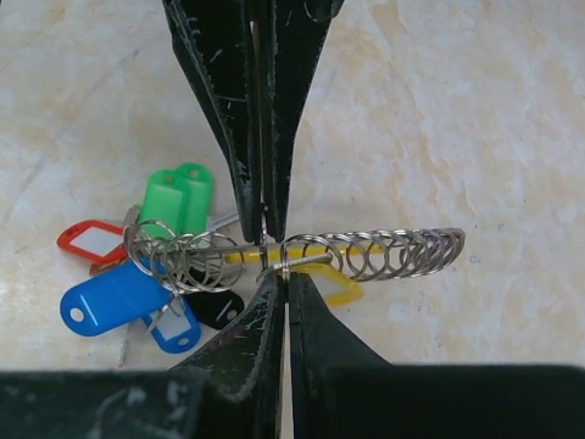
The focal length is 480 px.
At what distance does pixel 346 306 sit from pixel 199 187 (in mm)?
112

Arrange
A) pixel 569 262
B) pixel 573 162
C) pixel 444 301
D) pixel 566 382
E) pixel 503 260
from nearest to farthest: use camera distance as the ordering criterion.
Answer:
pixel 566 382 → pixel 444 301 → pixel 503 260 → pixel 569 262 → pixel 573 162

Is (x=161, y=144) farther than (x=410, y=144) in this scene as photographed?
No

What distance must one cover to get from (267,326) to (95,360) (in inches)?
6.55

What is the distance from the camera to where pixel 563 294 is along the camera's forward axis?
0.358 metres

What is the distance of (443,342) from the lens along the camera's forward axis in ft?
1.009

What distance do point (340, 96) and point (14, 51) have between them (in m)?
0.192

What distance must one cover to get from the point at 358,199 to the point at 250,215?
0.554 feet

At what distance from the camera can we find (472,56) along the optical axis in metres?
0.380

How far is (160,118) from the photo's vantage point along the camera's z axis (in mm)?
271

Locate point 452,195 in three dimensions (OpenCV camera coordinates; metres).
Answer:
(0.115, -0.017, 0.339)

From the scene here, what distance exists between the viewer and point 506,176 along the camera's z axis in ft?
1.193

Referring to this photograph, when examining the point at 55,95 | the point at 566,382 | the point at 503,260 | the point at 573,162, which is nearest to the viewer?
the point at 566,382

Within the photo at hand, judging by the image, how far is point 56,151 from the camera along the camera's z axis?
247mm

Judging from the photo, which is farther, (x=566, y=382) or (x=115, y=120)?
(x=115, y=120)

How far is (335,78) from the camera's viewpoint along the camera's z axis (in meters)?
0.324

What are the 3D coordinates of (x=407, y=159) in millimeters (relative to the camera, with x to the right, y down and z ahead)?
(80, -42, 331)

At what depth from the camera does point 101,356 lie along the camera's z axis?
23.3 centimetres

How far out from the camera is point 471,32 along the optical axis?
1.268 ft

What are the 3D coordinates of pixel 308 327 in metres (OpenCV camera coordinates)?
(0.003, 0.022, 0.097)

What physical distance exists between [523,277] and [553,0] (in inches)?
10.92

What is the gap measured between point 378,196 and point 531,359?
6.35 inches
